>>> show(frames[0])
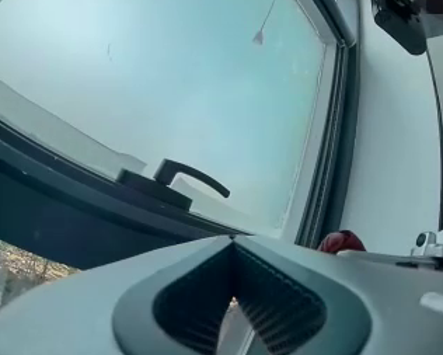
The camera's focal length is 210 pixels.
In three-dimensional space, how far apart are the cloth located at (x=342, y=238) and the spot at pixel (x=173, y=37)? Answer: approximately 393 millimeters
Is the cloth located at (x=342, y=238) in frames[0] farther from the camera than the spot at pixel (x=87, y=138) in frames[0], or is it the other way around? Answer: the spot at pixel (x=87, y=138) in frames[0]
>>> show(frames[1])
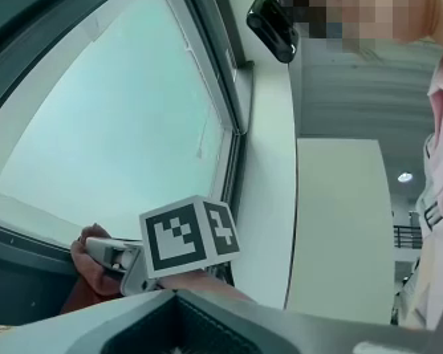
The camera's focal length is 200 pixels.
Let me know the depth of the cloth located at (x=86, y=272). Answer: approximately 181 millimeters
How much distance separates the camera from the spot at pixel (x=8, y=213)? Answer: approximately 164 millimeters
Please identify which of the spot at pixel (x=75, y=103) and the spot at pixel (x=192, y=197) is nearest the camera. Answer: the spot at pixel (x=192, y=197)
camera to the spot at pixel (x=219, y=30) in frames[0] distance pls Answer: approximately 371 millimeters
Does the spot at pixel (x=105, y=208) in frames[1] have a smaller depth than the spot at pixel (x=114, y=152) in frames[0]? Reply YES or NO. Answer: NO
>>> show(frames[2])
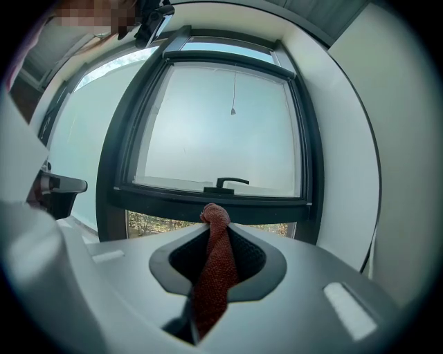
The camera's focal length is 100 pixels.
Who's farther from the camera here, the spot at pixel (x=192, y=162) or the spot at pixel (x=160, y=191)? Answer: the spot at pixel (x=192, y=162)
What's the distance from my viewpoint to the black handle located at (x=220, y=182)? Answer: approximately 400 millimeters
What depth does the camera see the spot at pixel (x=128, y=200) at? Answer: approximately 323 millimeters
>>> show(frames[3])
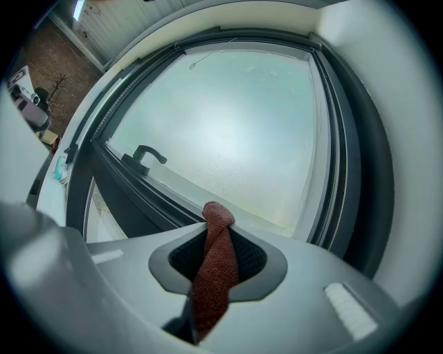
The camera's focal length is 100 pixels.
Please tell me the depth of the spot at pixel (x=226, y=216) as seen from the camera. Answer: approximately 98 millimeters
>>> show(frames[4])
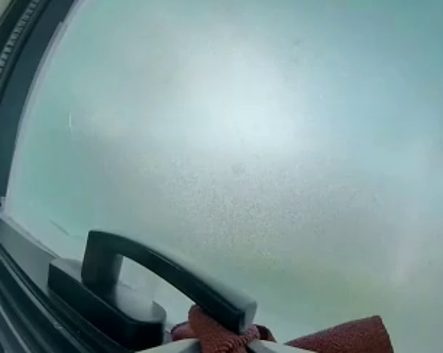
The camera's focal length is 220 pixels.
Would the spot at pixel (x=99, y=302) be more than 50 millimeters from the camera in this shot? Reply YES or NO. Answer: YES
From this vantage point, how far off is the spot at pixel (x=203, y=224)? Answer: approximately 139 millimeters
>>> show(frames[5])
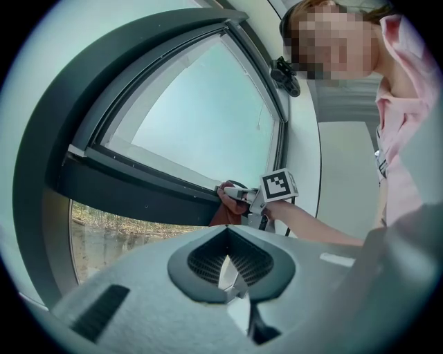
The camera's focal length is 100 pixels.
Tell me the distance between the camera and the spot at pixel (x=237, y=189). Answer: approximately 280 millimeters
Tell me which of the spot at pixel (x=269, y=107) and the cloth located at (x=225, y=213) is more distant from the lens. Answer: the spot at pixel (x=269, y=107)
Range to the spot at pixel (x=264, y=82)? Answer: approximately 511 millimeters
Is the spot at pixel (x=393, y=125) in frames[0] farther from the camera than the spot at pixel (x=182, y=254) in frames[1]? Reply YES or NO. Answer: YES
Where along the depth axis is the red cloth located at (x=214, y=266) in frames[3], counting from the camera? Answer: approximately 71 millimeters
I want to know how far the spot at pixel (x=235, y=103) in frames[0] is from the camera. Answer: approximately 419 millimeters
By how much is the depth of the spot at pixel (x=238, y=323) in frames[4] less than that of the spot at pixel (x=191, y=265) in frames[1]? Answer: 81 millimeters
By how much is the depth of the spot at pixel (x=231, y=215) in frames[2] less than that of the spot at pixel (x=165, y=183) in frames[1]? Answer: 179 millimeters
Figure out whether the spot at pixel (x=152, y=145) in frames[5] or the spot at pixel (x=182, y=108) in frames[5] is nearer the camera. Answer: the spot at pixel (x=152, y=145) in frames[5]
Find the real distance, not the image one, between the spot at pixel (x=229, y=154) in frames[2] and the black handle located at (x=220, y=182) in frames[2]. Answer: approximately 133 millimeters
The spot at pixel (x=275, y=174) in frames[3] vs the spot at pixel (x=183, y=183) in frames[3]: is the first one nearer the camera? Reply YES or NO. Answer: YES
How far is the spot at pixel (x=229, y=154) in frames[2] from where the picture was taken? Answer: approximately 450 millimeters
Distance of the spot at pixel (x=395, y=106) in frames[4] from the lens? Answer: approximately 111 millimeters
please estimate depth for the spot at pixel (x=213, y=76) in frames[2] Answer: approximately 491 millimeters
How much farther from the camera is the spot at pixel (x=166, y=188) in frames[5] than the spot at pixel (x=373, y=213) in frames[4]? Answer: 87 millimeters
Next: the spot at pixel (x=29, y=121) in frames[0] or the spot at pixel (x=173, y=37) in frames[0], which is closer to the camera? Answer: the spot at pixel (x=29, y=121) in frames[0]
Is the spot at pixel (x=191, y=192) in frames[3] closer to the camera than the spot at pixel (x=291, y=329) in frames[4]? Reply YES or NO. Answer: NO
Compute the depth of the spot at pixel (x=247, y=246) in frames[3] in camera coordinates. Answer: approximately 67 millimeters
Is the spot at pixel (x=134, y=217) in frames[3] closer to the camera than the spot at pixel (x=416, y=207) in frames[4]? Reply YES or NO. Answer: NO
